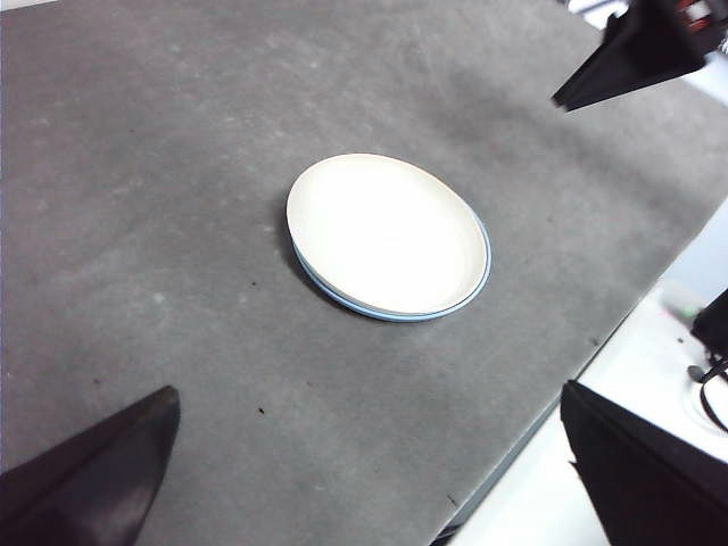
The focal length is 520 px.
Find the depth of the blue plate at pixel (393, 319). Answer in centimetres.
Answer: Maybe 45.8 cm.
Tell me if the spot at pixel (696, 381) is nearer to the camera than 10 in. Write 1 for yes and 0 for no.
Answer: 0
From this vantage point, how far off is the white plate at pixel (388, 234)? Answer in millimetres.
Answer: 524 mm or so.
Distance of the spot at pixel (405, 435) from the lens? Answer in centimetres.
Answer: It's roughly 41.1 cm from the lens.
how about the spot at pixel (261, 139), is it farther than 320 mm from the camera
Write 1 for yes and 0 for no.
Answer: 1
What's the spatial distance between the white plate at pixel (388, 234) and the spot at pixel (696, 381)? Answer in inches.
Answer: Around 12.9 in.
